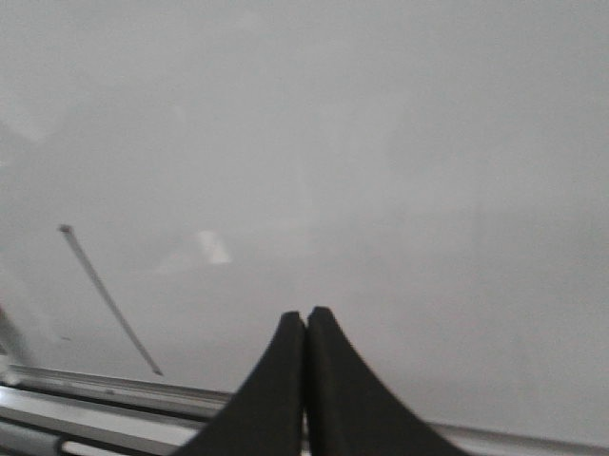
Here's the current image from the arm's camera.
How far does the point at (65, 380) lie from the point of view of this shot in inches? Reply in plain English.
13.8 in, roughly.
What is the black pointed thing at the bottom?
Gripper fingers
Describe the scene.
A pale, glossy surface, which looks like a whiteboard, fills most of the view, with soft reflections and a dark slanted line at the left. Metallic-looking rails run along its lower edge. A black, pointed gripper reaches up from the bottom centre.
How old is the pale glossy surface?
Can't tell from the photo.
From this vantage point, how far off is the whiteboard at (381, 142) in inches? Reply in plain English.
Roughly 6.6 in.
Give the 3D distance separating the whiteboard at (381, 142) and the point at (94, 317). (Unit: inches) Reply in plain English.
About 8.3 in.
